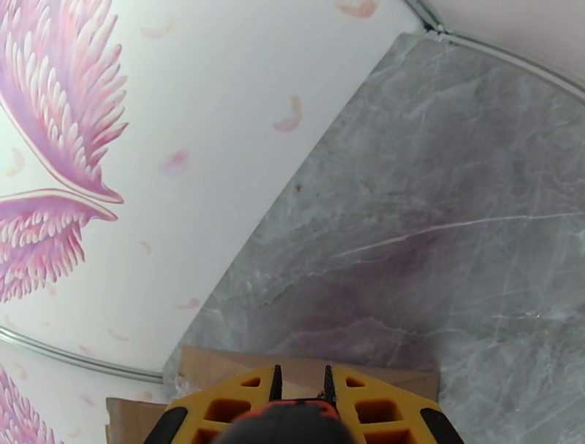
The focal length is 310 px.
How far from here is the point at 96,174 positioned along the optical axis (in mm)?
442

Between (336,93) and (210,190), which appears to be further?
(210,190)

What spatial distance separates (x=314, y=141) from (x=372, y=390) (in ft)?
1.656

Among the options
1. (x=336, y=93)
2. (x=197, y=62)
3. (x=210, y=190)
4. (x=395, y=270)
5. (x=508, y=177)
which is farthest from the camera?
(x=210, y=190)

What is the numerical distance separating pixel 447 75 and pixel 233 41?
0.312 meters

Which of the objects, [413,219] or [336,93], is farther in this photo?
[336,93]

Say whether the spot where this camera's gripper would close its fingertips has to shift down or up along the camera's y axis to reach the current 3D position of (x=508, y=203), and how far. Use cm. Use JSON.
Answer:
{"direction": "up", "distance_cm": 6.8}

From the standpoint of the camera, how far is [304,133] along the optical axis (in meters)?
0.525

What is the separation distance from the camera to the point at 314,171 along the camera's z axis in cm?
52.1

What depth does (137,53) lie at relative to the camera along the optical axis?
35.5 cm

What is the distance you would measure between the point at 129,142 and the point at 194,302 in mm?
415

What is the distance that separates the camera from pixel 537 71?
24.5 cm

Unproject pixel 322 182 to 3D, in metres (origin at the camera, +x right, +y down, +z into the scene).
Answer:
(0.035, -0.064, 0.492)

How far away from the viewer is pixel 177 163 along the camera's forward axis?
0.487 metres

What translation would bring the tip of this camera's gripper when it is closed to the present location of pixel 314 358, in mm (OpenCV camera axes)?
(16, 130, 291)

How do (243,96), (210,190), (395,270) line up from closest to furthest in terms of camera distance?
1. (395,270)
2. (243,96)
3. (210,190)

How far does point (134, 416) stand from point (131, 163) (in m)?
0.449

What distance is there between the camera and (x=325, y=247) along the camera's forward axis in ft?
1.443

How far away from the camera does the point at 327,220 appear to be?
45.4 centimetres

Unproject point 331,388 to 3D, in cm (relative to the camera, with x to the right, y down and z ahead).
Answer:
(0.8, 4.5, 7.4)

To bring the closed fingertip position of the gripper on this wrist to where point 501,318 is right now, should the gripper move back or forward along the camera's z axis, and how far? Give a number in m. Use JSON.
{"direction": "forward", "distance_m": 0.132}

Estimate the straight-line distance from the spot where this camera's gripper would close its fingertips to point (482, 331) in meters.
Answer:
0.224

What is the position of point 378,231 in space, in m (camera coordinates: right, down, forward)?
(0.095, 0.010, 0.374)

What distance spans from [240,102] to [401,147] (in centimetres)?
25.7

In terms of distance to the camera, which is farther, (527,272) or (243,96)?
(243,96)

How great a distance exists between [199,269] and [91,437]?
25.47 inches

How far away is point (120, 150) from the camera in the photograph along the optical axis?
436 millimetres
